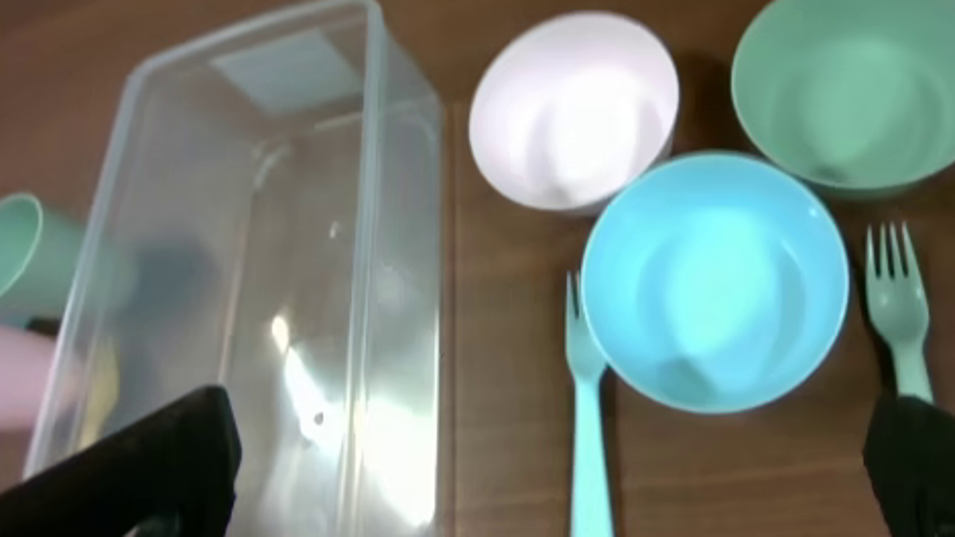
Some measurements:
how far forward along the gripper's axis is the green cup @ [17, 285] relative to the finger tips
[centimeters] Roughly is fine. Reply in plain English. The forward offset of the green cup @ [17, 285] from the gripper's fingertips along the approach axis is 25 centimetres.
I need to know which of the green bowl @ [870, 55] and the blue bowl @ [718, 275] is closer to the gripper fingertips. Reply in plain English. When the green bowl @ [870, 55] and the blue bowl @ [718, 275] are compared by distance to the fingertips, the closer is the blue bowl.
The green cup @ [17, 285] — left of the gripper or not? Reply YES or NO. YES
